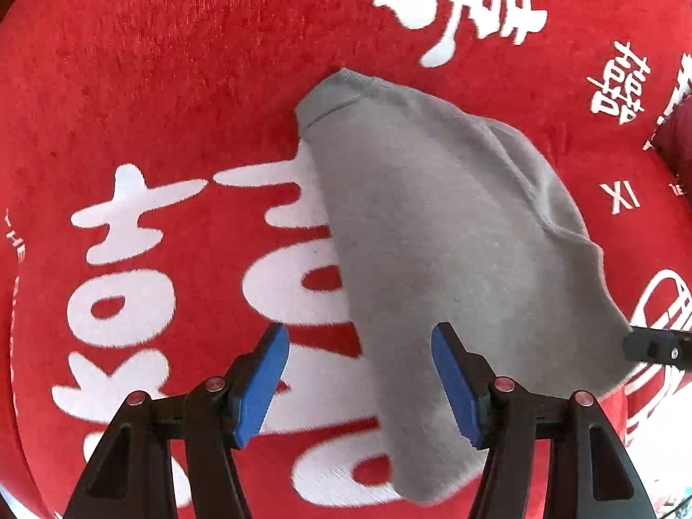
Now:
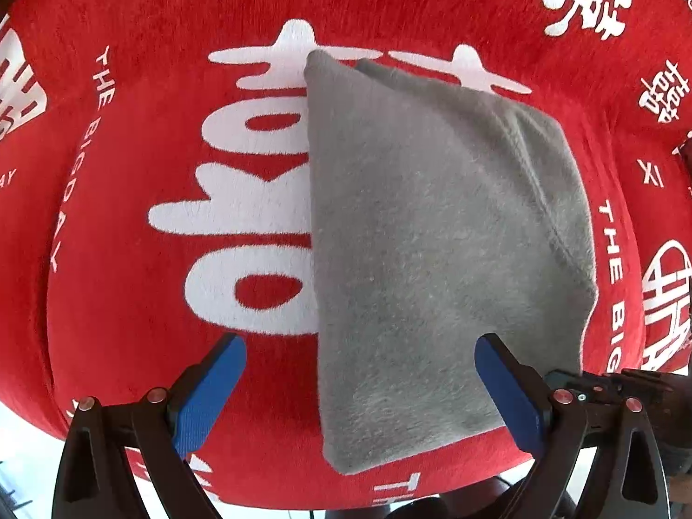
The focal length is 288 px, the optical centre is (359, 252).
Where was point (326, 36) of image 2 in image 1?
[153, 175]
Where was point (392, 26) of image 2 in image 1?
[214, 139]
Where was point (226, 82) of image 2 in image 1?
[81, 252]
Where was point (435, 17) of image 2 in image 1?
[258, 108]
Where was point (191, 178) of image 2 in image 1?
[69, 362]
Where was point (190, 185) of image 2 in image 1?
[69, 369]
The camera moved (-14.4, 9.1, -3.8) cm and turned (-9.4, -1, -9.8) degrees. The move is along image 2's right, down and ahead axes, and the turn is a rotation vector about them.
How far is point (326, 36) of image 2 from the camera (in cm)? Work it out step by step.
Match in image 1: (153, 175)
Lens distortion: too large to triangulate
Depth by eye ~ 24.9 cm
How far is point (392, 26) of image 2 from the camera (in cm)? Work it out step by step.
Match in image 1: (214, 139)
Lens distortion: too large to triangulate
Depth by eye ~ 24.7 cm
